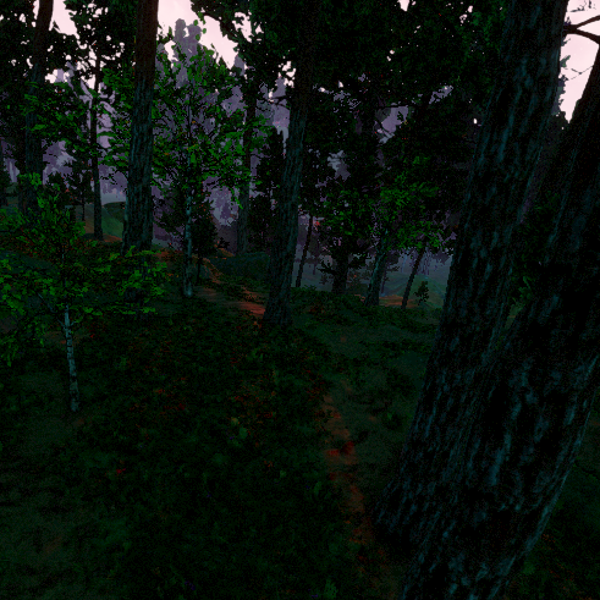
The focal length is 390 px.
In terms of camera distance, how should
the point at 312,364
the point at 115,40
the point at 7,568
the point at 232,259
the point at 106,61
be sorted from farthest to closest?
the point at 232,259, the point at 106,61, the point at 115,40, the point at 312,364, the point at 7,568

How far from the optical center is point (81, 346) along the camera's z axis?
43.3 feet

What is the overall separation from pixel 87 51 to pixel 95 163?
26.0 feet

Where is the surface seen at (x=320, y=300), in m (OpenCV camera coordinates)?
(1.18, 0.13, 24.06)

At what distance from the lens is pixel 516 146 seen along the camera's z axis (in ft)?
18.1

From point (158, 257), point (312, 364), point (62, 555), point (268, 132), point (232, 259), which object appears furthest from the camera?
point (232, 259)

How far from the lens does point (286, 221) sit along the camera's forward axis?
17.5m

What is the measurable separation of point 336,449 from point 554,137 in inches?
3912

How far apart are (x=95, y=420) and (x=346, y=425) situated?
6.59 meters

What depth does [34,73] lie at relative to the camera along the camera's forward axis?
22.1 meters

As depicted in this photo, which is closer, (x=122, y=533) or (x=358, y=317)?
(x=122, y=533)

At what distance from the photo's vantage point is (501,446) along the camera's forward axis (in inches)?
90.9

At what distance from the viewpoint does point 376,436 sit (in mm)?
10302

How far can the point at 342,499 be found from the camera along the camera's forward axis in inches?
312

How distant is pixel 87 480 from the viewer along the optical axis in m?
7.29

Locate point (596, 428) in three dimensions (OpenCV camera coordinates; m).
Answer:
(8.48, 3.76, 11.67)

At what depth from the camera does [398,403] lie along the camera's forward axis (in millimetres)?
12289

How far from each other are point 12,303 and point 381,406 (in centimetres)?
994

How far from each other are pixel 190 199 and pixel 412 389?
14.5 metres

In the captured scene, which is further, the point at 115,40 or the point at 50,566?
the point at 115,40

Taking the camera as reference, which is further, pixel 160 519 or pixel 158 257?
pixel 158 257

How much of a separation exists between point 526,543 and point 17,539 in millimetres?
7256

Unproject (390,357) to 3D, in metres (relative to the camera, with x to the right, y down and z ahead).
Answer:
(3.47, 2.32, 15.42)
